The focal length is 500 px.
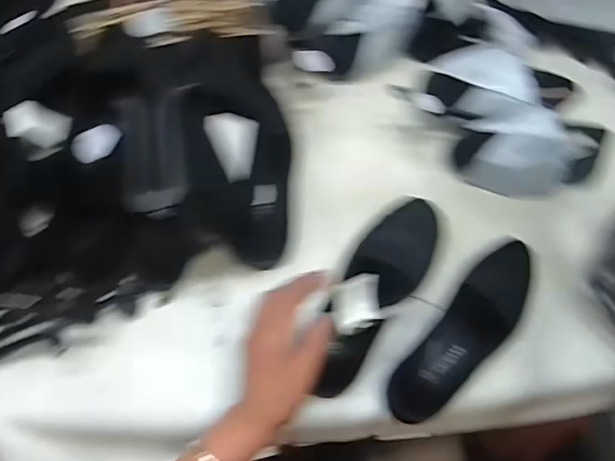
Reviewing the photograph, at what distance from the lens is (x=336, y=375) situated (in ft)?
1.665

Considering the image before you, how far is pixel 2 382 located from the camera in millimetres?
452

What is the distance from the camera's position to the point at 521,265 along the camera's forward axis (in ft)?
1.908

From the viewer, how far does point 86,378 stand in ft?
1.549

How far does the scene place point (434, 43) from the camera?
30.05 inches

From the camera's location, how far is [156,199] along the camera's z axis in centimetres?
49.2

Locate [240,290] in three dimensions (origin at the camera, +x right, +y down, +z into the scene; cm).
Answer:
(-7.8, 7.0, 57.3)

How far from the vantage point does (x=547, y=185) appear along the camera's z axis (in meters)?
0.657

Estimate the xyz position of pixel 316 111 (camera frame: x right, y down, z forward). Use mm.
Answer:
(17, -166, 686)

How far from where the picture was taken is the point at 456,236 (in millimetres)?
619

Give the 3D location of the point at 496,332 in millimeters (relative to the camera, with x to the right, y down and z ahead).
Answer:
(225, 110, 547)

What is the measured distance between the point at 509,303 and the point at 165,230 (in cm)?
40.7

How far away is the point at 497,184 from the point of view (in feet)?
2.194

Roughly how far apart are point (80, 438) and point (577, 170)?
2.430 ft
